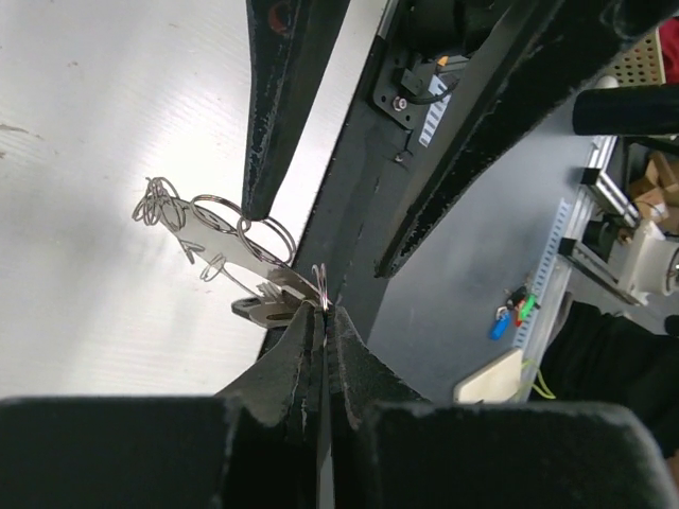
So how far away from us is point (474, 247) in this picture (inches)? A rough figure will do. Measured from the camera, point (474, 247) is 24 inches away.
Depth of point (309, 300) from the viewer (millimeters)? The range from the camera to point (309, 300) is 153 millimeters.
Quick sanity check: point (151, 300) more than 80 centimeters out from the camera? no
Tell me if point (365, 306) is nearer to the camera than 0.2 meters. no
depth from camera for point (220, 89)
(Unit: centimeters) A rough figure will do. The distance between the lens and point (220, 89) is 35 centimeters.
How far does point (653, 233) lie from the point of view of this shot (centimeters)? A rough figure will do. Measured from the camera, point (653, 233) is 97 centimeters away.
